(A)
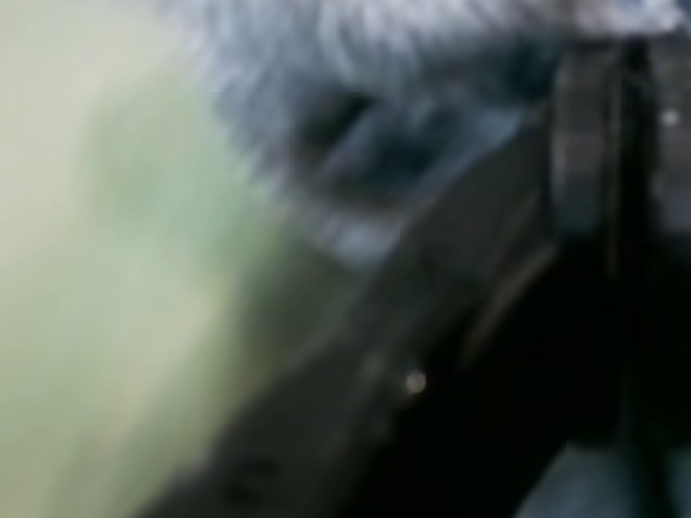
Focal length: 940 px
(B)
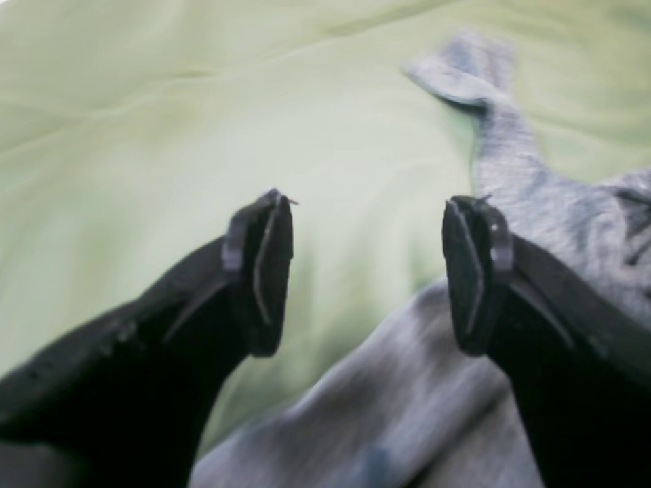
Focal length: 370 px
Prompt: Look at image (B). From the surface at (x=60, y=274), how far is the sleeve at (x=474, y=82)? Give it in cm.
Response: 29.7 cm

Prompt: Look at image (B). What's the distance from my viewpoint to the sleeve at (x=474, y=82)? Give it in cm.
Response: 26.2 cm

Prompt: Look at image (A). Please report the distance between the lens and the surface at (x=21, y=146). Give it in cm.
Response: 15.5 cm

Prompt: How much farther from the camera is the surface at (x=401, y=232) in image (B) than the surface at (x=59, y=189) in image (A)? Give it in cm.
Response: 5.9 cm

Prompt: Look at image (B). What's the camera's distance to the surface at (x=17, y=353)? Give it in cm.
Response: 21.4 cm

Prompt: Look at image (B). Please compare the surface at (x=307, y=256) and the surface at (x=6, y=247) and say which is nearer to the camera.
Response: the surface at (x=307, y=256)

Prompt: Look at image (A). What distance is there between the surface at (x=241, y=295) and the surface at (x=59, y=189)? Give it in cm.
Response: 3.1 cm

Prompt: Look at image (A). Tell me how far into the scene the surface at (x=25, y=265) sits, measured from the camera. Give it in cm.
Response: 15.2 cm

